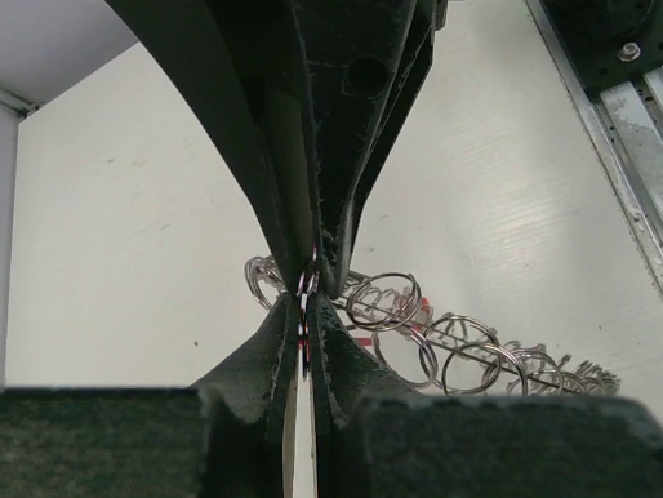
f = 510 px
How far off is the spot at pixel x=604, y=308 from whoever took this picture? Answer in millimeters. 352
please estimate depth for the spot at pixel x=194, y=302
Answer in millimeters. 512
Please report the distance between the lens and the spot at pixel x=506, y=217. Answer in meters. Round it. 0.40
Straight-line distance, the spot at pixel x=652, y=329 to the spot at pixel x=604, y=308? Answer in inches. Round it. 1
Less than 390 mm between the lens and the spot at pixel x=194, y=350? no
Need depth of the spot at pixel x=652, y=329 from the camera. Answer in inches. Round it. 13
